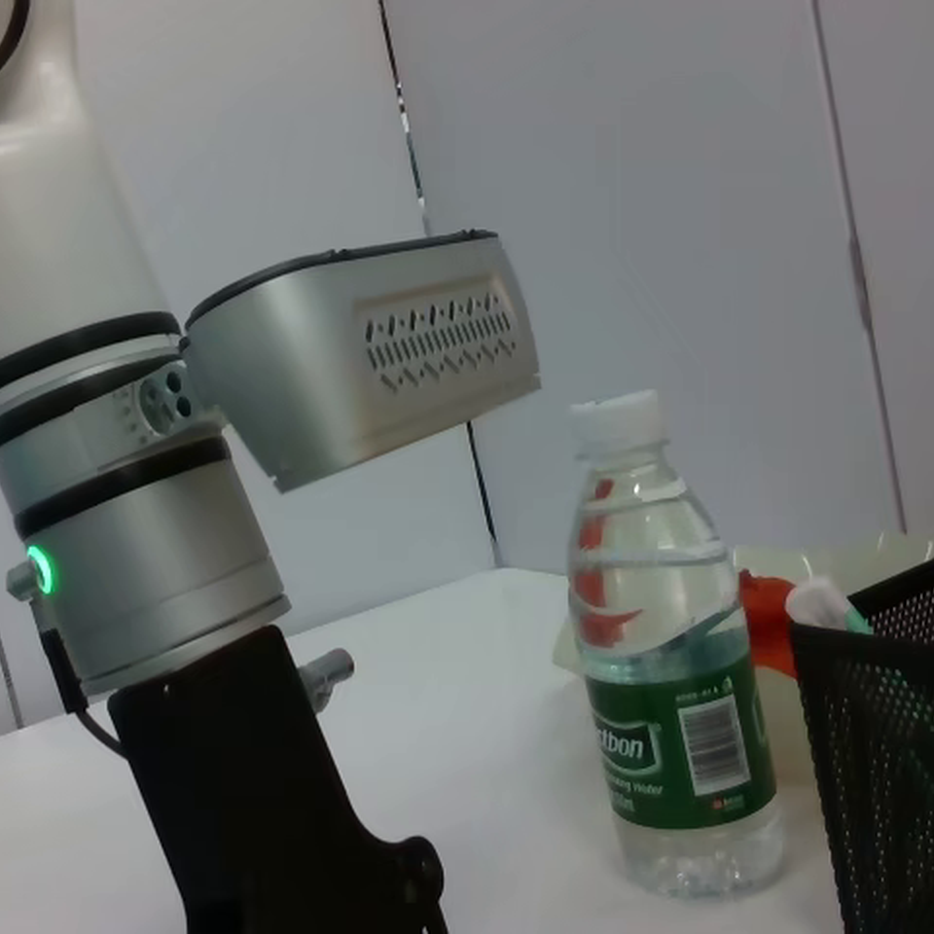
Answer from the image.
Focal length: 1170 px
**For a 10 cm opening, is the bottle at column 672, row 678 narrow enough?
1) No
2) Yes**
2

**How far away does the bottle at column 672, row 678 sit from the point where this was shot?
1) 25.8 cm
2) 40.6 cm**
2

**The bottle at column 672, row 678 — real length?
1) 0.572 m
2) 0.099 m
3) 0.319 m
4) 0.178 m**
4

